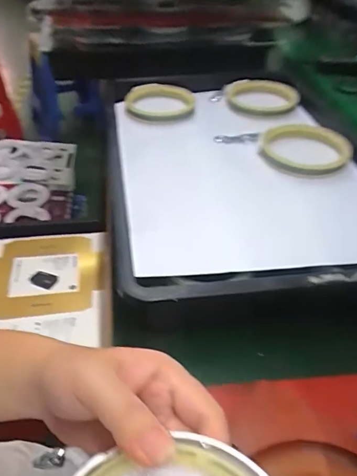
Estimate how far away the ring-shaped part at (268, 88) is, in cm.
73.1
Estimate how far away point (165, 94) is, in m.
0.702
